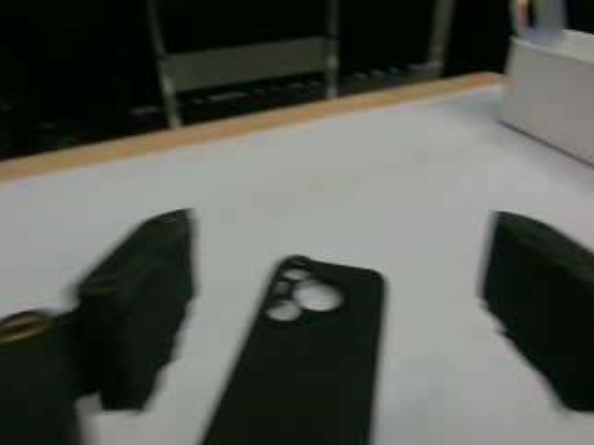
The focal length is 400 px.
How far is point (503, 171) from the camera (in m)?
0.394
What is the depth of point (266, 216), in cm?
33.7
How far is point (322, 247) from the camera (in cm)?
30.3
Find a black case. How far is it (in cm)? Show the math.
Location: (309, 362)
Edge pixels: (244, 349), (375, 363)
Size in pixels = sqrt((375 - 244)**2 + (363 - 349)**2) = 132 px
Physical size ~ 7.1 cm
Depth = focal length * physical size / size in pixels = 400 * 7.1 / 132 = 21.5 cm
